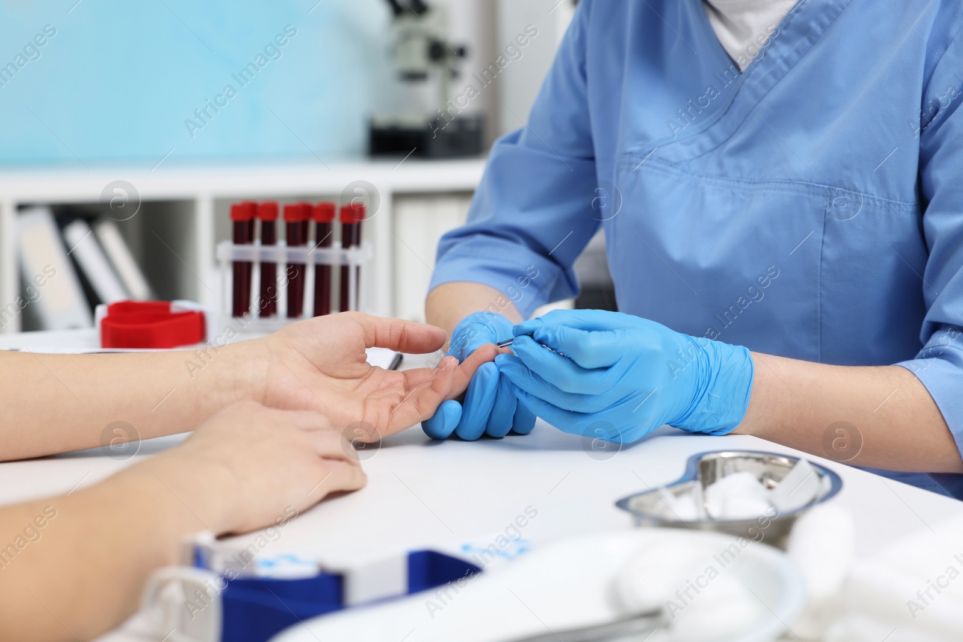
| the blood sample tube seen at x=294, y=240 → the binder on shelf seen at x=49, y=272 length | 0.656 metres |
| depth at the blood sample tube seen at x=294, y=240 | 1.232 metres |
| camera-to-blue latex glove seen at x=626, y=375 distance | 0.928 metres |
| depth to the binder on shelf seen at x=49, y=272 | 1.742 metres |
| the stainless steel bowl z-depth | 0.822 metres |
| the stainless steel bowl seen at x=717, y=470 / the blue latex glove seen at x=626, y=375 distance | 0.129 metres |
